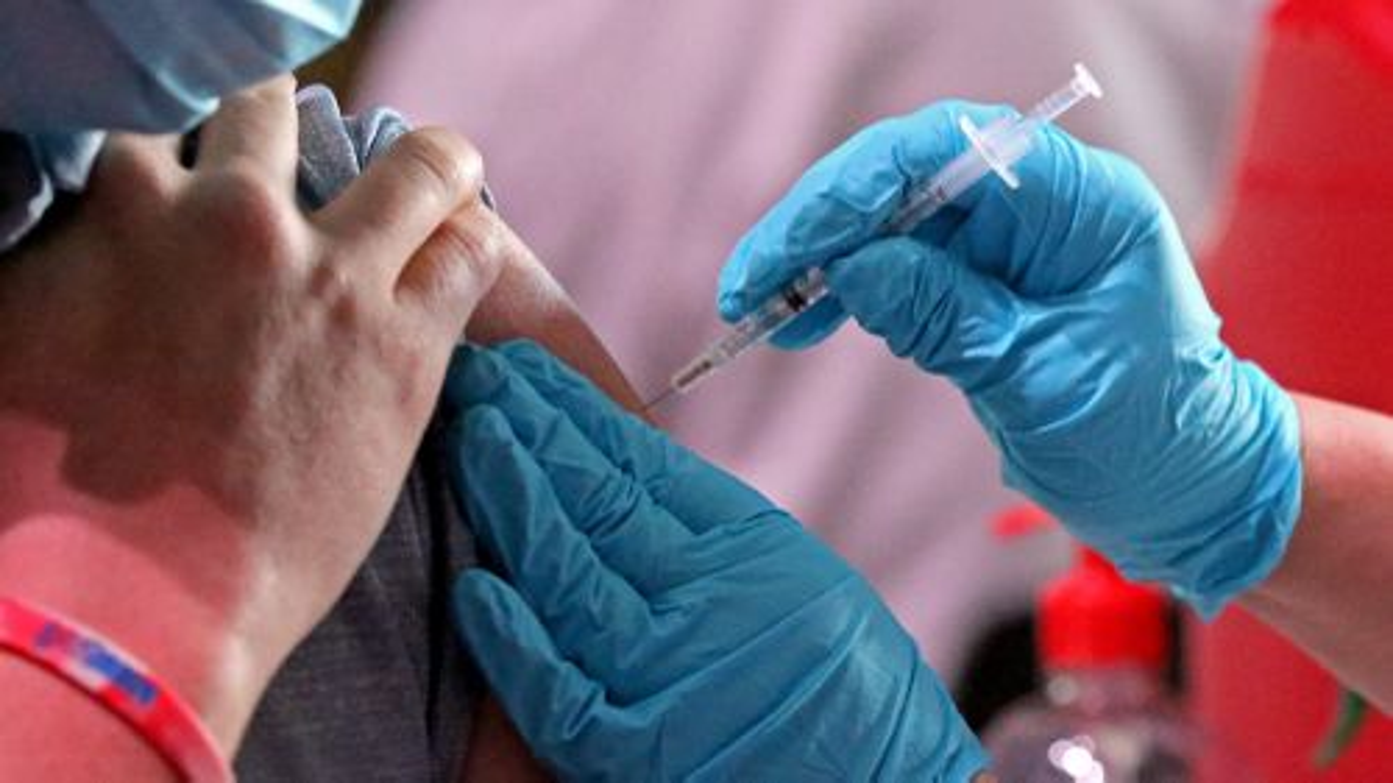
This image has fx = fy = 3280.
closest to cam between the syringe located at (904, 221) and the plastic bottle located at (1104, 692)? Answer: syringe
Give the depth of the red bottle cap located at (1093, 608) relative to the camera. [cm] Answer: 91.8
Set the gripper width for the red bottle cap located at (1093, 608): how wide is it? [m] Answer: 0.033
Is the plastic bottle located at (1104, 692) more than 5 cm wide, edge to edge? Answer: yes
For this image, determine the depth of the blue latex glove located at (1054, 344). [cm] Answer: 71.9
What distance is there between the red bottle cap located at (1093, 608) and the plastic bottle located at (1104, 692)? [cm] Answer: 5.7
